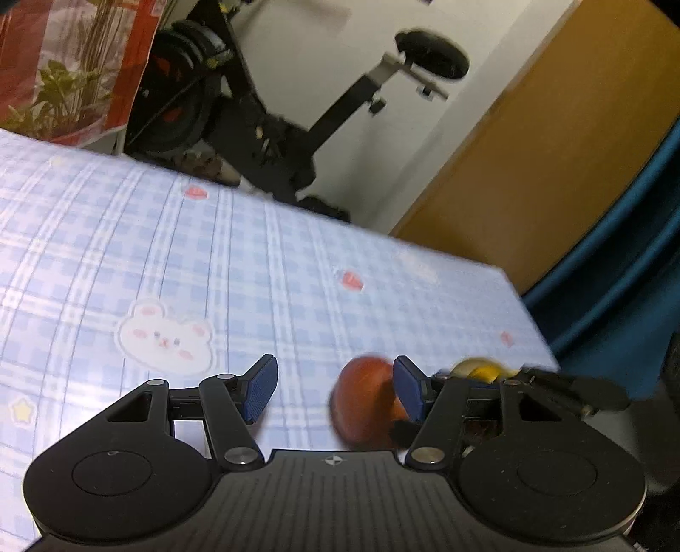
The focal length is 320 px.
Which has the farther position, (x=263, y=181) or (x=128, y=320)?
(x=263, y=181)

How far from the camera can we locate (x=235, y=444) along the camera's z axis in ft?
0.20

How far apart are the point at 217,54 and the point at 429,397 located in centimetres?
102.2

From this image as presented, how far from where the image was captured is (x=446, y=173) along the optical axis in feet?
1.80

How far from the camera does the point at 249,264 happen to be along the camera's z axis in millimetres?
261

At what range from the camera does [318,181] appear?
4.088 ft

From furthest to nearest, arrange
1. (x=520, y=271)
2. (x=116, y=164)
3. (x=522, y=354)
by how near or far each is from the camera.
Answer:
(x=520, y=271), (x=522, y=354), (x=116, y=164)

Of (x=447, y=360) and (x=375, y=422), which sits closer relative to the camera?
(x=375, y=422)

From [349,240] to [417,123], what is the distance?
927 mm

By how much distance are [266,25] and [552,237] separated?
1.18 meters

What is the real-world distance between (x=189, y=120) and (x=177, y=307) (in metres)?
0.95

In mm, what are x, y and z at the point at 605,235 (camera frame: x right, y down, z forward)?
(578, -108, 498)

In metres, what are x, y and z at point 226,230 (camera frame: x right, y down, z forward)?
(-0.100, -0.050, 0.274)

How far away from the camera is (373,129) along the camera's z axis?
109.2 cm

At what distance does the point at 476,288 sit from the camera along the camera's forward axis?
1.560 feet

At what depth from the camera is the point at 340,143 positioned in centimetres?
114.2

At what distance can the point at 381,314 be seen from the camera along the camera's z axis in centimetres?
30.6
